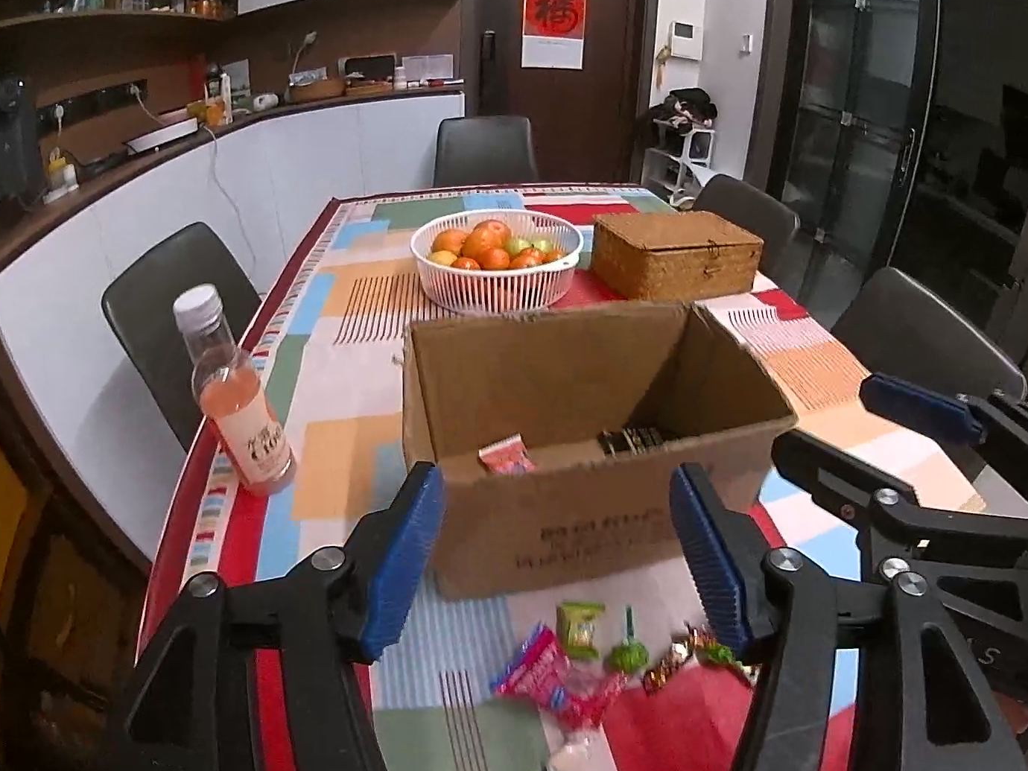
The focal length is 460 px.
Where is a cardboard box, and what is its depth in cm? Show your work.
Location: (576, 373)
Edges: (586, 307), (613, 571)
Size in pixels = √((613 − 586)² + (571 − 307)²) = 265 px
Actual size ≈ 19.9 cm
Depth = focal length × actual size / size in pixels = 460 × 19.9 / 265 = 34.5 cm
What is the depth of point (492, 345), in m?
0.340
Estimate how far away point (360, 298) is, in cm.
64.9
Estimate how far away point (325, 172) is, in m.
1.726
